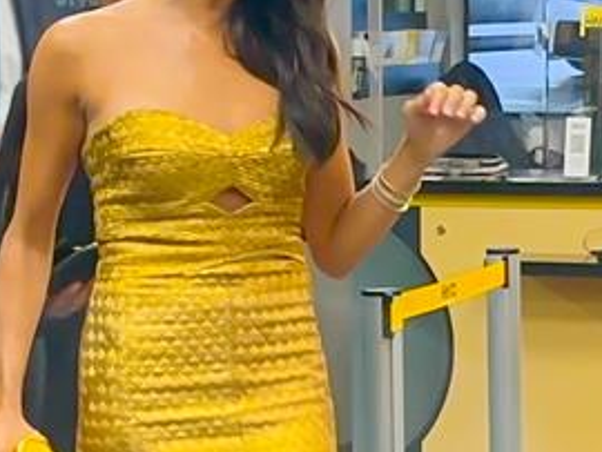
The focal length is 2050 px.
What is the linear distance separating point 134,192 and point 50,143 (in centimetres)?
14

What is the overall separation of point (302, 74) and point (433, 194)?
11.2 ft

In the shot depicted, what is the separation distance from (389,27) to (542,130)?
7.08 ft

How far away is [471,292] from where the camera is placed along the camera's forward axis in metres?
3.33

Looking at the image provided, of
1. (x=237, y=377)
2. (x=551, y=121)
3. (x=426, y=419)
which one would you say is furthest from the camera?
(x=551, y=121)

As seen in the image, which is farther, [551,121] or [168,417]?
[551,121]

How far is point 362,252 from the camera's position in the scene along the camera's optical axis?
244cm

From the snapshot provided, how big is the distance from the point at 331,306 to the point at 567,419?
1782mm

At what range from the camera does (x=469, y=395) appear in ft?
18.7

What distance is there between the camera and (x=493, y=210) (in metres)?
5.65

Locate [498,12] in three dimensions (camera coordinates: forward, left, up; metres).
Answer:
(8.49, -0.81, 0.88)

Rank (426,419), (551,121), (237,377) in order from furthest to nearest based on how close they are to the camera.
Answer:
(551,121) → (426,419) → (237,377)

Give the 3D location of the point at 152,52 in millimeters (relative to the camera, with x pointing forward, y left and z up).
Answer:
(2291, 166, 195)

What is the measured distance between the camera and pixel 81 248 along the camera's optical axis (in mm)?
2785

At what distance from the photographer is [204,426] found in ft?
7.46

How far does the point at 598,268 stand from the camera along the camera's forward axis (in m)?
5.51

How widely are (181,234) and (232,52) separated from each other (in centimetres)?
22

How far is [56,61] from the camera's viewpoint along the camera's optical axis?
7.60ft

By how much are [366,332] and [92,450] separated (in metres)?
0.66

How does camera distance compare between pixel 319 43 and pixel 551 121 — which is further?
pixel 551 121

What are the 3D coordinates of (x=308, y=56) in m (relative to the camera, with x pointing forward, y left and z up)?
(2.33, -0.01, 0.19)

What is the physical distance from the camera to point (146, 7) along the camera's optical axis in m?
2.34

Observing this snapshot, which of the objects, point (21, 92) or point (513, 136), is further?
point (513, 136)
